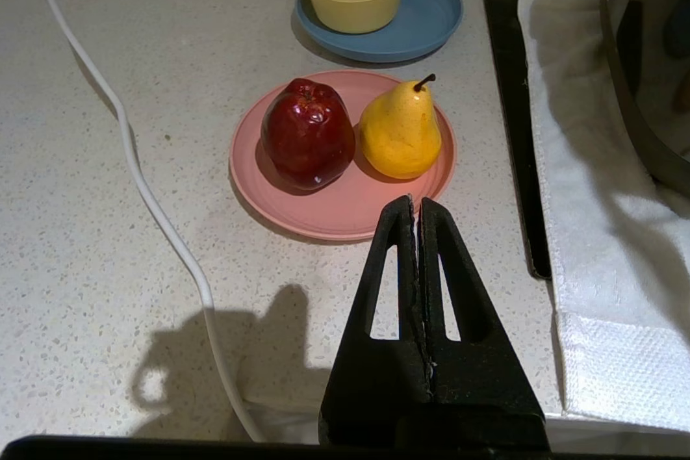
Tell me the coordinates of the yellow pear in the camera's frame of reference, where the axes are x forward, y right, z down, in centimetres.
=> (33.3, 2.2, -8.5)
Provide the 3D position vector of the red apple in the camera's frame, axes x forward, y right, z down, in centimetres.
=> (31.7, -4.6, -6.7)
